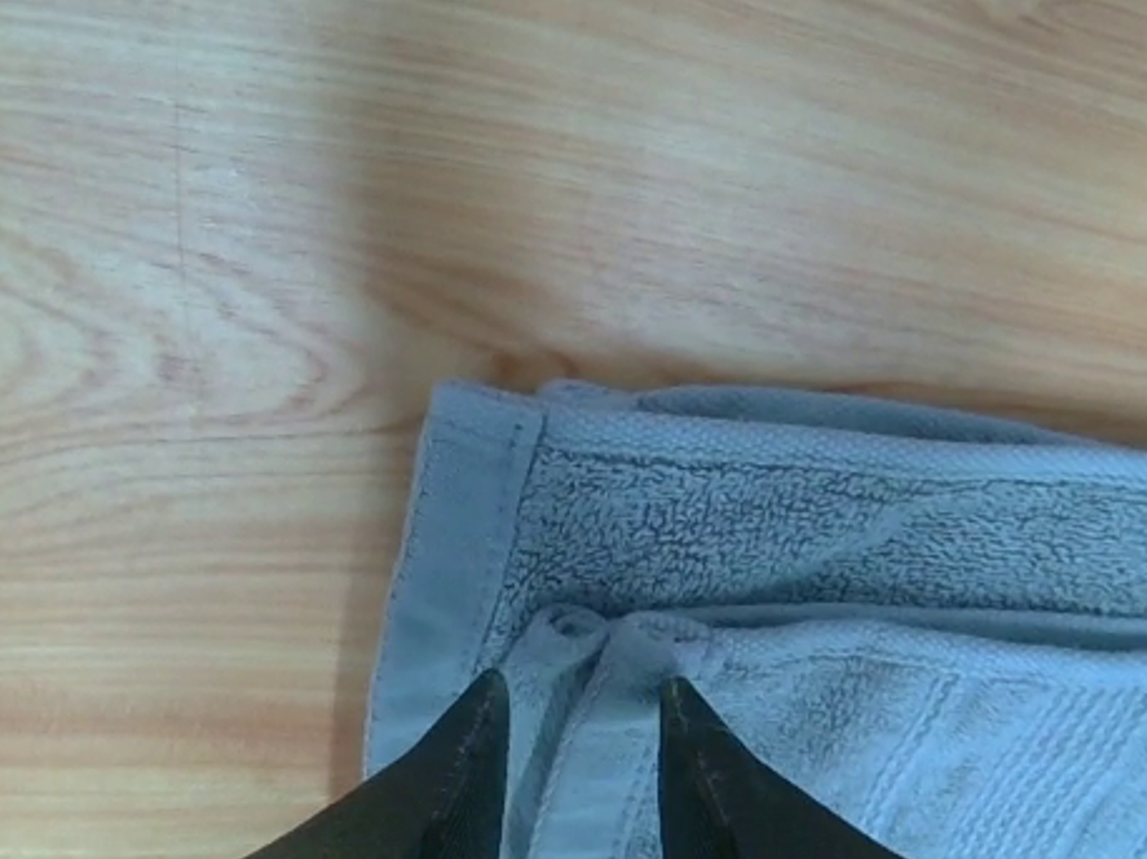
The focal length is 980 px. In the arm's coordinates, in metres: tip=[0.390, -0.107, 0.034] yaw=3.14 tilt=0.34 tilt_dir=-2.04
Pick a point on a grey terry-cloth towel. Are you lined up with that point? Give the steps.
Grey terry-cloth towel: pixel (1070, 664)
Where the gripper would land: (575, 677)
Error right in the image ≈ 0.086 m
Error up in the image ≈ -0.007 m
Image right, in the arm's axes = (cos(yaw), sin(yaw)) = (cos(3.14), sin(3.14)) = (-1.000, 0.002)
Image up, in the arm's axes = (-sin(yaw), cos(yaw)) = (-0.002, -1.000)
Move = error right × image right + error up × image up = 0.086 × (-1.000, 0.002) + (-0.007) × (-0.002, -1.000) = (-0.086, 0.007) m
Goal = tip + move = (0.390, -0.107) + (-0.086, 0.007) = (0.304, -0.100) m
Length of the move = √((-0.086)² + 0.007²) = 0.086 m
Lined up (within 0.02 m)? 0.086 ≥ 0.02, so no
